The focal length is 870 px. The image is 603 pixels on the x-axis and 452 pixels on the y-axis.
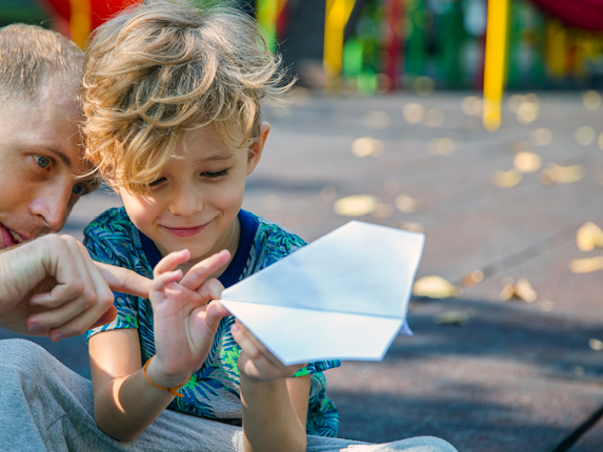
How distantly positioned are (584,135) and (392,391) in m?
6.80

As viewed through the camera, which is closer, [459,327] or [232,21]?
[232,21]

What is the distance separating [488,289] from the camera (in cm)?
371

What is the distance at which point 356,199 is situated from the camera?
5369 mm

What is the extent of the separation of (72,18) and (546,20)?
7828 mm

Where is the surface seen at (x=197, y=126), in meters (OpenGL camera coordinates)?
(-0.20, 0.19, -1.64)

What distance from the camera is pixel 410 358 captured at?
296cm

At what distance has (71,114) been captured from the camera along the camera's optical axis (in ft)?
6.08

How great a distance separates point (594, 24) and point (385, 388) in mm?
11549

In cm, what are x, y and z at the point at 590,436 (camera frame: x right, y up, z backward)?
(75, -55, -232)

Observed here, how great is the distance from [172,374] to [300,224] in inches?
128

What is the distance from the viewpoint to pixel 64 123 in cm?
184

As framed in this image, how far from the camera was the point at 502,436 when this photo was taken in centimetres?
231

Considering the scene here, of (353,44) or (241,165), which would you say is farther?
(353,44)

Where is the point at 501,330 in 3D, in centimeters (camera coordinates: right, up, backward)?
(73, -38, -321)

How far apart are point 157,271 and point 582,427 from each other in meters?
1.41

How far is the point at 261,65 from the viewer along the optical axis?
1.82 meters

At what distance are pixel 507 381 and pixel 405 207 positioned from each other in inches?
104

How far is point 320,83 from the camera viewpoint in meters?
13.3

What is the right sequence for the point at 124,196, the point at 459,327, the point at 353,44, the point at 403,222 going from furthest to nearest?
the point at 353,44 > the point at 403,222 > the point at 459,327 > the point at 124,196

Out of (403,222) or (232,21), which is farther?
(403,222)

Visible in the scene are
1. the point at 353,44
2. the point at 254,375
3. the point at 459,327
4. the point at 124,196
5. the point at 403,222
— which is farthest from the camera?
the point at 353,44

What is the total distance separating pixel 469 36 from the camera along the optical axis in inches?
600
